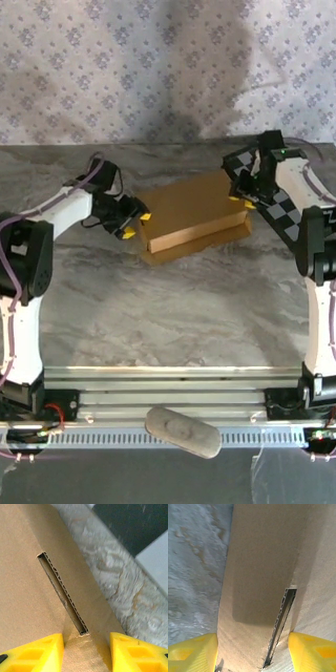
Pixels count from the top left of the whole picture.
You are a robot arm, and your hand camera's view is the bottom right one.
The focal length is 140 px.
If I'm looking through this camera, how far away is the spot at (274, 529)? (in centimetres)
Looks like 7 cm.
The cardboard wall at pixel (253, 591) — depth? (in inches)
It's 3 in away.
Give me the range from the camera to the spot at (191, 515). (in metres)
Maybe 0.08 m.
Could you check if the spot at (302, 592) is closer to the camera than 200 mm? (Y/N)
Y
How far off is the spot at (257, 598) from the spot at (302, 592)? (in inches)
roughly 1 in
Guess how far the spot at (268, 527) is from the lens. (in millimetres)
71 mm, roughly.
